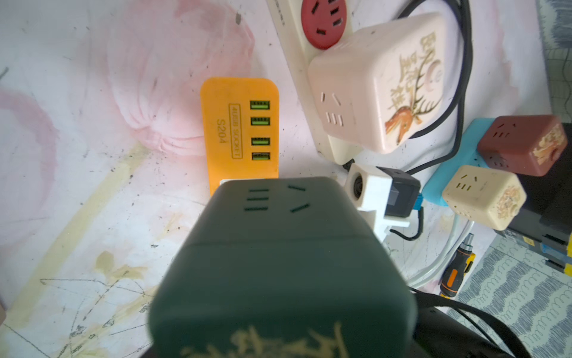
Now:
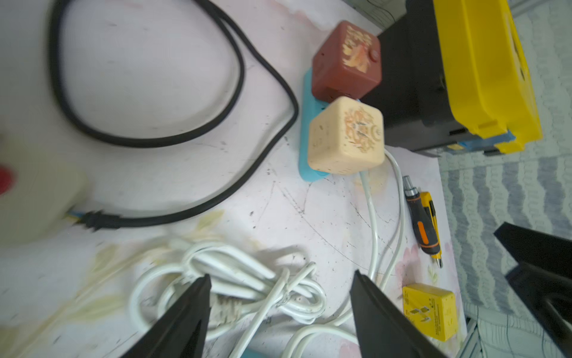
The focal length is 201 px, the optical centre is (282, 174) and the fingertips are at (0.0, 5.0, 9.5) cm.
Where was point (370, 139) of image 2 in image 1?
[508, 212]
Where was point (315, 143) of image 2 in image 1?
[461, 185]
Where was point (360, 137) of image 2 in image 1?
[504, 207]
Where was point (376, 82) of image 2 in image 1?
[539, 175]
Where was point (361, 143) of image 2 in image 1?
[502, 211]
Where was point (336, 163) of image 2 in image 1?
[472, 211]
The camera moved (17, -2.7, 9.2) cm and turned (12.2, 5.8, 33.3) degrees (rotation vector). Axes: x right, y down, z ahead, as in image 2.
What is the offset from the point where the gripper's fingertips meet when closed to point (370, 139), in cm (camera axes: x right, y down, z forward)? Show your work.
Match in image 1: (508, 212)
Lens distortion: small
With the camera's turn undone = (508, 212) rotated by (-12.2, -5.8, -33.3) degrees = (463, 135)
Shift in x = 463 - 370 = 93 px
Pixels from centre = 463 - 282 = 181 px
Depth = (focal length * move right - pixels from centre * move ahead) / shift = (201 * 17 - 181 * 9.2) / 93 = (3417 - 1665.2) / 93 = 1751.8 / 93 = 18.8 cm
Right of the camera ≈ 8.3 cm
Down from the camera ≈ -3.1 cm
Offset = (right, down, depth) - fingertips = (8.3, -3.1, 18.8) - (0.0, 5.0, 9.5) = (8.3, -8.1, 9.3) cm
Between the fingers? no
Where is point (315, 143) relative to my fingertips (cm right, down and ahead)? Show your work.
Match in image 1: (461, 185)
Lens distortion: small
With the camera's turn undone = (461, 185) rotated by (-12.2, -5.8, -33.3) degrees = (416, 137)
Shift in x = 416 - 315 = 101 px
Pixels from centre = 416 - 282 = 134 px
Depth = (focal length * move right - pixels from centre * move ahead) / shift = (201 * 17 - 134 * 9.2) / 101 = (3417 - 1232.8) / 101 = 2184.2 / 101 = 21.6 cm
Right of the camera ≈ 3.6 cm
Down from the camera ≈ -3.2 cm
Offset = (right, down, depth) - fingertips = (3.6, -3.2, 21.6) - (0.0, 5.0, 9.5) = (3.6, -8.2, 12.1) cm
Between the fingers? no
